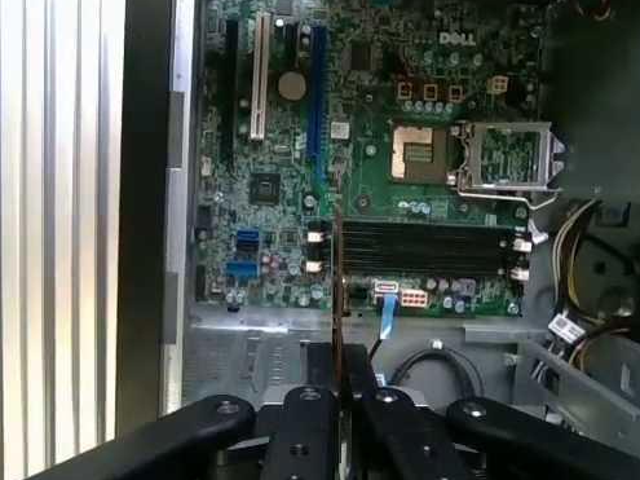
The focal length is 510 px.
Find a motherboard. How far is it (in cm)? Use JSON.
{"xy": [379, 130], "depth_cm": 37.2}
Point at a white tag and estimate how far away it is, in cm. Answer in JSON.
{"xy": [560, 325], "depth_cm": 36.4}
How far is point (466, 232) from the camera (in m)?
0.37
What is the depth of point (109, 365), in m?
0.39
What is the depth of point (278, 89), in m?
0.36
